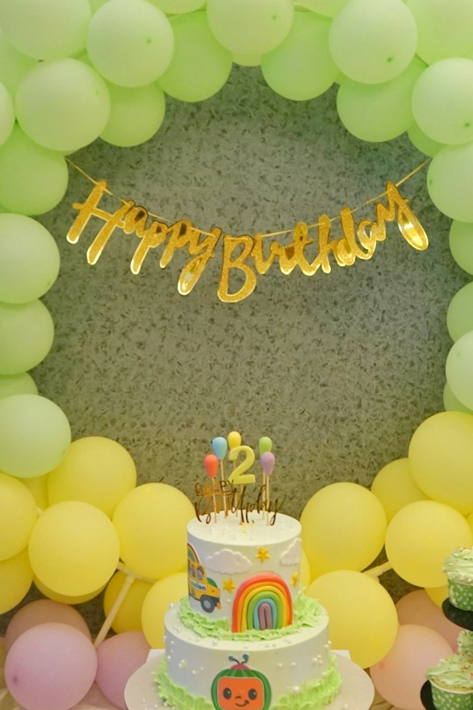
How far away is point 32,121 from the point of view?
2521 millimetres

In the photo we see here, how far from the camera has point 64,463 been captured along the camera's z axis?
9.21ft

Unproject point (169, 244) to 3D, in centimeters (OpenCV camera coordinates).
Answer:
(-18, -30, 277)

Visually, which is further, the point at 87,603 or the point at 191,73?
the point at 87,603

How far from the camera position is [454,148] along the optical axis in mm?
2593

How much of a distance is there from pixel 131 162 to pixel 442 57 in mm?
932

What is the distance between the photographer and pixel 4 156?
8.61ft

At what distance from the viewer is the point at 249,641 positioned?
196 cm

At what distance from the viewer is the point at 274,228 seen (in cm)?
298

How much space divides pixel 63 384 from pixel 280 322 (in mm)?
672

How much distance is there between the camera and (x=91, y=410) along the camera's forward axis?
304 cm

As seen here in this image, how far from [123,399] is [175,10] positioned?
1.13 metres

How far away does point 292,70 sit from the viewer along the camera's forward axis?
8.60 feet

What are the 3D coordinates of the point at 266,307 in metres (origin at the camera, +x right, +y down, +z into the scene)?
(0.09, -0.14, 3.00)

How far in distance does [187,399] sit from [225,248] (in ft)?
1.63

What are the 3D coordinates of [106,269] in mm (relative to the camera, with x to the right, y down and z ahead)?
(-381, -250, 2996)

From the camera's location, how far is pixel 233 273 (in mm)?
3001

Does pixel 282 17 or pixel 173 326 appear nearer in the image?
pixel 282 17

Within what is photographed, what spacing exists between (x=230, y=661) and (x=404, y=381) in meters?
1.32

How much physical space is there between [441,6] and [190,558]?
146cm
